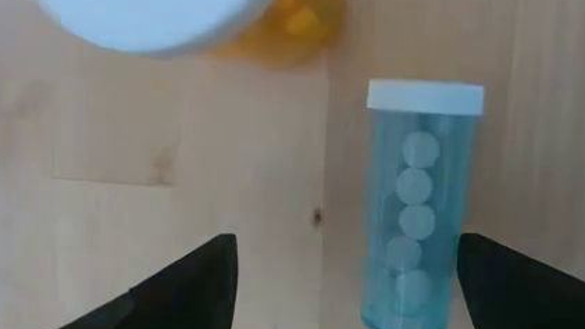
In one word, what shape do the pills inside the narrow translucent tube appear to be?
Round
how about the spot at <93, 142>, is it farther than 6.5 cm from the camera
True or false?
true
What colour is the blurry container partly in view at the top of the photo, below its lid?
Amber orange
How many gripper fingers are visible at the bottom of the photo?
Two gripper fingers are visible.
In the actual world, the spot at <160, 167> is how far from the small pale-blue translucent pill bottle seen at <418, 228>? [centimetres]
8.2 cm
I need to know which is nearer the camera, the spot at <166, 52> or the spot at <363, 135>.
the spot at <166, 52>
